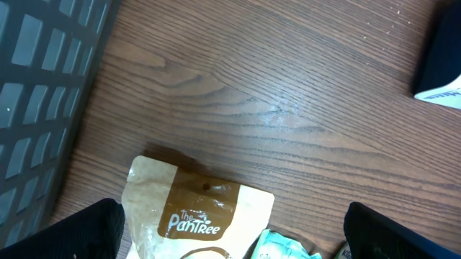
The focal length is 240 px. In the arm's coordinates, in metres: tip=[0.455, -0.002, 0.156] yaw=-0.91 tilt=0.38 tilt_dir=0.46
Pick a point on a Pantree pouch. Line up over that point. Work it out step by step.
Pantree pouch: pixel (197, 215)
Going straight down, the gripper lands at: (219, 149)
Offset right in the image ≈ -0.022 m
Offset up in the image ≈ -0.060 m
Image right, in the arm's axes = (cos(yaw), sin(yaw)) = (cos(-0.91), sin(-0.91)) = (0.614, -0.790)
Image up, in the arm's axes = (-sin(yaw), cos(yaw)) = (0.790, 0.614)
Move = offset right × image right + offset up × image up = -0.022 × (0.614, -0.790) + (-0.060) × (0.790, 0.614) = (-0.061, -0.019) m
Target = tip + move = (0.455, -0.002) + (-0.061, -0.019) = (0.394, -0.021) m
Distance to move = √((-0.061)² + (-0.019)²) = 0.064 m
Lined up to begin with (within 0.02 m)? 0.064 ≥ 0.02, so no
